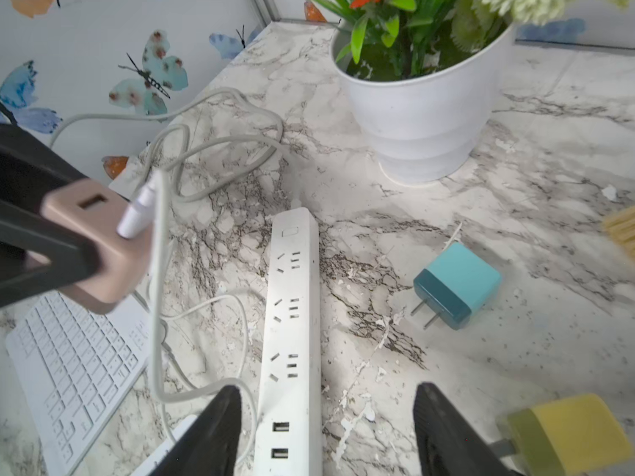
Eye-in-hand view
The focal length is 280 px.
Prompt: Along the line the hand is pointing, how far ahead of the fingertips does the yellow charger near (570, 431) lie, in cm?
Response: Around 2.2 cm

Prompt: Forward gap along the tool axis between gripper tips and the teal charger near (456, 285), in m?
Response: Around 0.102 m

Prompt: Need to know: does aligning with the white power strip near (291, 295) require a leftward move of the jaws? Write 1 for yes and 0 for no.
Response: 1

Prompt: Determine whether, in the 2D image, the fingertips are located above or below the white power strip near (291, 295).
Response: Below

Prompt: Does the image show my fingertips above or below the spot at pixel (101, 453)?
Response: Above

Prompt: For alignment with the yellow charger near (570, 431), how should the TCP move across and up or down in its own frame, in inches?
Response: Right: 4.7 in and down: 2.0 in

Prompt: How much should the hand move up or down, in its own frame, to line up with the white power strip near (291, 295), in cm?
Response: Down: 5.8 cm

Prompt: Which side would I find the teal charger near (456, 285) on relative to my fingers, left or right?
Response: Right

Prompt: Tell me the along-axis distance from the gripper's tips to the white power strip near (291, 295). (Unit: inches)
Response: Around 5.2 in

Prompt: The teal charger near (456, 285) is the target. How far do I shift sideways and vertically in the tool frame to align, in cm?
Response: Right: 9.4 cm and down: 2.7 cm

